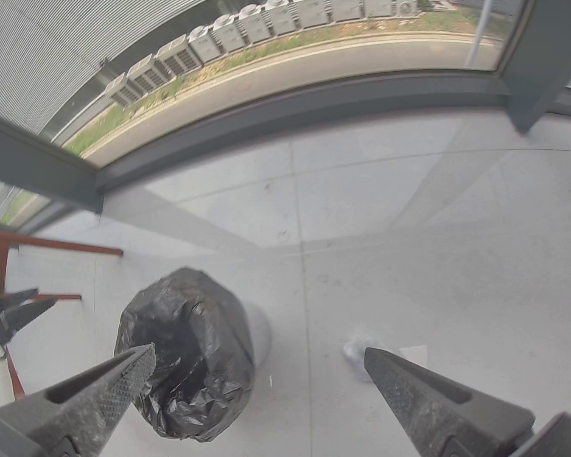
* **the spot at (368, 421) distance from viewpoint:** 36.0 cm
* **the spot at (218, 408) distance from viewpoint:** 21.6 cm
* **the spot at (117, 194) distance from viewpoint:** 69.7 cm
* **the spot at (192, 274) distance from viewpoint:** 29.1 cm
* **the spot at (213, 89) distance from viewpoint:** 48.3 cm
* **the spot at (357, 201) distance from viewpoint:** 48.3 cm
